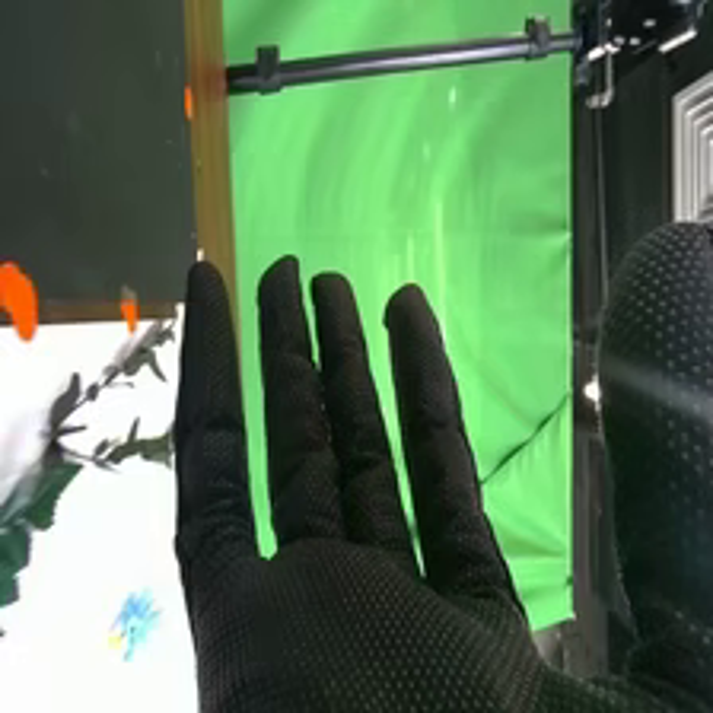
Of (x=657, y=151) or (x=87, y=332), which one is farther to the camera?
(x=657, y=151)

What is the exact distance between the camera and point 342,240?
1331 mm

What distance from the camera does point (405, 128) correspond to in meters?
1.33

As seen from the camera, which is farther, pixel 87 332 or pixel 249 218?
pixel 249 218

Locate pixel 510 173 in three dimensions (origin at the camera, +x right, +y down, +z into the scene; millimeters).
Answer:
(564, -380, 1338)

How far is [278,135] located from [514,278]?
925 mm

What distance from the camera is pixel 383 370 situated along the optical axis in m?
1.33

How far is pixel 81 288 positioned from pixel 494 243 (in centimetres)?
133.2

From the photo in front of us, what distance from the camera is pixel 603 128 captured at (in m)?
2.31

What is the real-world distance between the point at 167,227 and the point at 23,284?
140 millimetres

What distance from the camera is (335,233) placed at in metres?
1.33

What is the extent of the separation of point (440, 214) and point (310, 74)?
906mm

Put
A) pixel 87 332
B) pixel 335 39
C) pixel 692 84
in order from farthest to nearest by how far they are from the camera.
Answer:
pixel 692 84 > pixel 335 39 > pixel 87 332

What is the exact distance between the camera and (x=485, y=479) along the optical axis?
1.33 m

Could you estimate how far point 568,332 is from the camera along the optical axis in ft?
4.42

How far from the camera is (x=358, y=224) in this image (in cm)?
133.1

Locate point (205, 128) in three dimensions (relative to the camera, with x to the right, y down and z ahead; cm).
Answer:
(-17.1, -14.0, 39.5)

